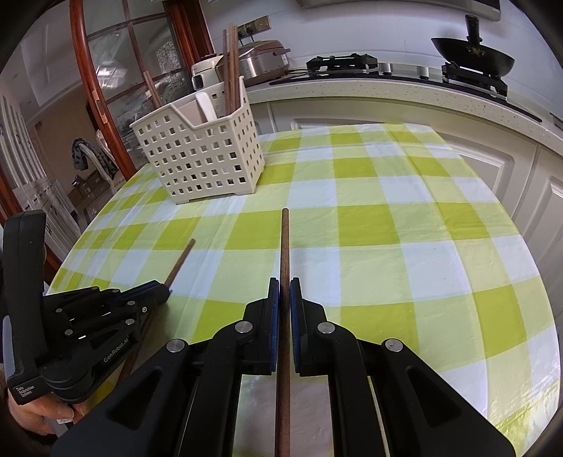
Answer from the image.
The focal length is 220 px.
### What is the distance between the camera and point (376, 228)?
Looks like 0.193 m.

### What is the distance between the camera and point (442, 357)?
Looks like 0.097 m.

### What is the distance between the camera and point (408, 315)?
Looks like 0.128 m.

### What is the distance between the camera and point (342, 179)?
Looks like 0.262 m.

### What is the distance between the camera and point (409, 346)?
Looks like 0.113 m.

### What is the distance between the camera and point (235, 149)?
Looks like 0.233 m.

